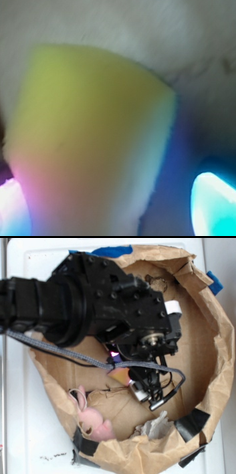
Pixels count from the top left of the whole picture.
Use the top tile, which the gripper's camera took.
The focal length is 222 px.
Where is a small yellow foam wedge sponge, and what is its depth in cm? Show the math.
Location: (90, 163)
Opposite edges: (7, 134), (156, 179)
Apparent span = √((156 − 7)² + (179 − 134)²) = 156 px
Actual span ≈ 5.3 cm
Distance = focal length × actual span ÷ apparent span = 222 × 5.3 ÷ 156 = 7.5 cm
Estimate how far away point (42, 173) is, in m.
0.07
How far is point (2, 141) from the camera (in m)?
0.08
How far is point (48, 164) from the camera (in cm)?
7.3
